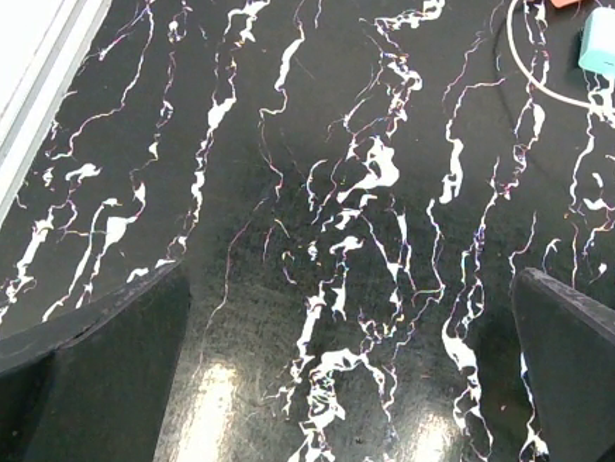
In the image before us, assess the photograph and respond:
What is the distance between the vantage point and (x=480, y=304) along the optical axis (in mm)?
367

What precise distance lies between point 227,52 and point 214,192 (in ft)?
0.373

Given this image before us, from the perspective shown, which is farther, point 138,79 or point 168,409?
point 138,79

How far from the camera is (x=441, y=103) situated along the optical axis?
0.409 meters

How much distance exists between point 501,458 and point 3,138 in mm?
405

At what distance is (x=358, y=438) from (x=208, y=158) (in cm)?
21.4

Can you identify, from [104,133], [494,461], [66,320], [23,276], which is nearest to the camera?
[66,320]

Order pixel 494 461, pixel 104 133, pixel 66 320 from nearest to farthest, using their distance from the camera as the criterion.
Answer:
1. pixel 66 320
2. pixel 494 461
3. pixel 104 133

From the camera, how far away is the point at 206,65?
1.376 ft

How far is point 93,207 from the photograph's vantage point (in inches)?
15.32

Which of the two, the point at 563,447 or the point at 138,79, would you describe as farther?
the point at 138,79

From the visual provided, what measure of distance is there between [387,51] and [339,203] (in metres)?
0.133

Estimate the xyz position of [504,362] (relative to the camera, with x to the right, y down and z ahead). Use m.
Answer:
(0.131, 0.087, 0.356)

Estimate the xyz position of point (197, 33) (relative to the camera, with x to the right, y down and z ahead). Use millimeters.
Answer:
(-84, -153, 427)

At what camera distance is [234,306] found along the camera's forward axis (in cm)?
37.0

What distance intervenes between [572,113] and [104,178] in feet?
1.151

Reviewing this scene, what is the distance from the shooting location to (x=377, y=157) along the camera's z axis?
39.7 cm

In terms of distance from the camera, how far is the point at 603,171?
0.392 meters

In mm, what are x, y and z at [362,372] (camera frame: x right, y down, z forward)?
(36, 91, 356)

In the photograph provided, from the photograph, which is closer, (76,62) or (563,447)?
(563,447)

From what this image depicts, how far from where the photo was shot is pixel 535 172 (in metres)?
0.393

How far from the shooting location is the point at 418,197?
1.274 ft

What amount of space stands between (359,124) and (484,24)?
14.0cm
